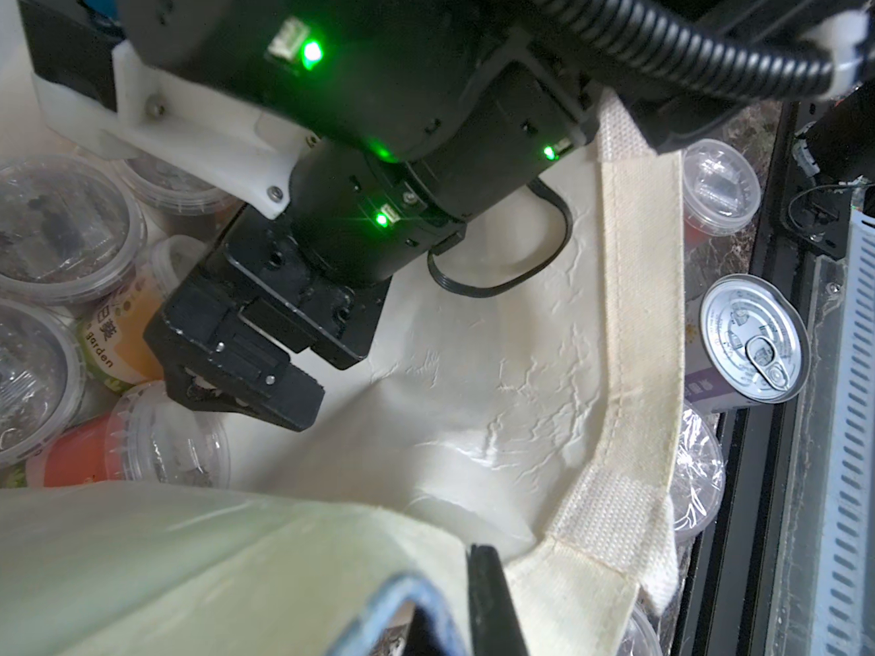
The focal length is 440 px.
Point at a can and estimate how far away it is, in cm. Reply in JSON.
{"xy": [747, 346], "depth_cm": 26.4}
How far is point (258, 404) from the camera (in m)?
0.161
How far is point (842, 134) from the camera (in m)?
0.393
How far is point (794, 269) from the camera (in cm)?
40.0
